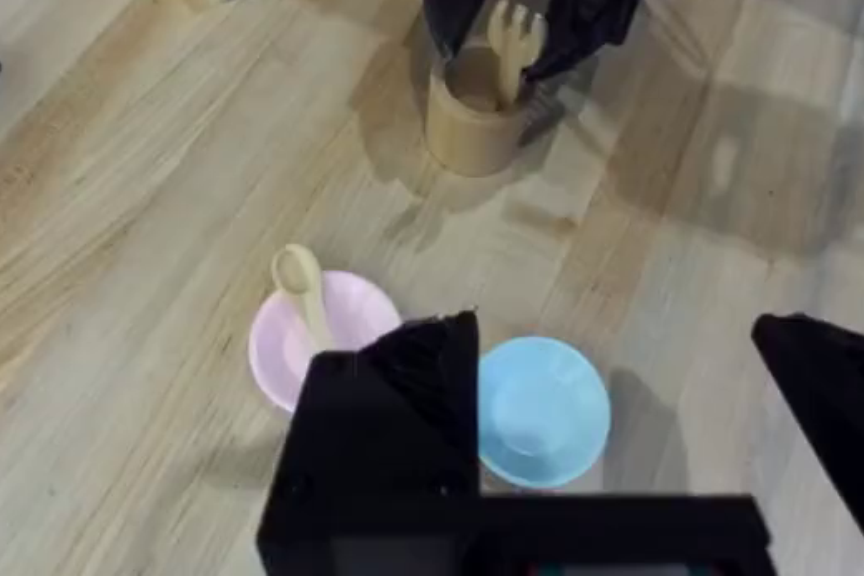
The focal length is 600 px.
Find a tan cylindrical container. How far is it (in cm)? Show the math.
Location: (472, 128)
Edges: (476, 43), (476, 175)
Size in the image = 175 - 43 = 132 px
Physical size ≈ 7.4 cm
Depth = focal length × physical size / size in the image = 600 × 7.4 / 132 = 33.6 cm
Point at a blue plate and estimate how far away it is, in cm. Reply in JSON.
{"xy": [542, 394], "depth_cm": 32.9}
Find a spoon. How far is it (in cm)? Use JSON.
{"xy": [294, 263], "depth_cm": 32.3}
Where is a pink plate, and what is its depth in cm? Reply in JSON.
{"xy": [361, 311], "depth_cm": 32.9}
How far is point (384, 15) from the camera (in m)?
0.409
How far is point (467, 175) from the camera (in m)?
0.373
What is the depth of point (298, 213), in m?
0.352
